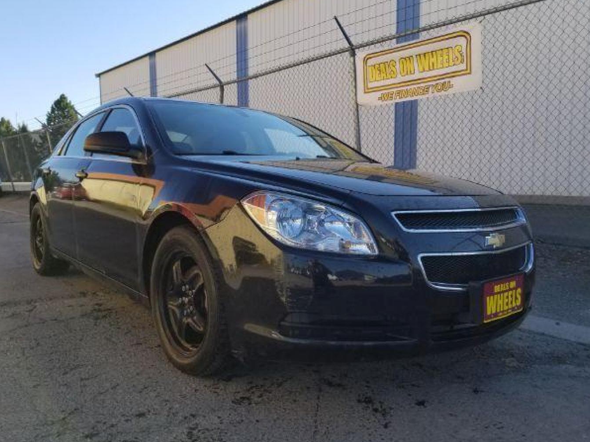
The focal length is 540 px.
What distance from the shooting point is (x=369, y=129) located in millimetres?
11041

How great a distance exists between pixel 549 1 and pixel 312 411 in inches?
331

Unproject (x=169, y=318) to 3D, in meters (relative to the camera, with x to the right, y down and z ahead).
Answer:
(-0.72, 0.56, 3.09)

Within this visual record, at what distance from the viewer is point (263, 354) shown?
7.92 ft

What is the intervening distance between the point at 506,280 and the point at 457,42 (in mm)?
3929

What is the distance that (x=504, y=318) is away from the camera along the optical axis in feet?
8.75

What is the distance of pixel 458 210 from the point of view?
8.44 feet

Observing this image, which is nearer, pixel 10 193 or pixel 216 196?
pixel 216 196

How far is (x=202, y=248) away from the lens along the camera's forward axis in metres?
2.68

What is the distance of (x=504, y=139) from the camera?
917cm

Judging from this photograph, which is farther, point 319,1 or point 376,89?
point 319,1

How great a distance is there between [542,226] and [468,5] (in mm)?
5009

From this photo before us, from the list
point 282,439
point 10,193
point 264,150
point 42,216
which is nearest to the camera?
point 282,439

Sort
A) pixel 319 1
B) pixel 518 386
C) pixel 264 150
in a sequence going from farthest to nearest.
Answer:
pixel 319 1 > pixel 264 150 > pixel 518 386

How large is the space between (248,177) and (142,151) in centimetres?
102

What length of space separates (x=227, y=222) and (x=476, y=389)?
5.15ft

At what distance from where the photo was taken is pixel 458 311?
7.97 ft

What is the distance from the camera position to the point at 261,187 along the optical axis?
255cm

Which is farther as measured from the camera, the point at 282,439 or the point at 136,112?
the point at 136,112

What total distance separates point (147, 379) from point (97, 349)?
63cm

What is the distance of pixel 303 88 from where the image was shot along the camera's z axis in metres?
12.1

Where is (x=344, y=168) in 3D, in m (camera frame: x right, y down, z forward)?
(0.29, -0.30, 3.14)

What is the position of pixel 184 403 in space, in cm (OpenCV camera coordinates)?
(-54, 89, 262)
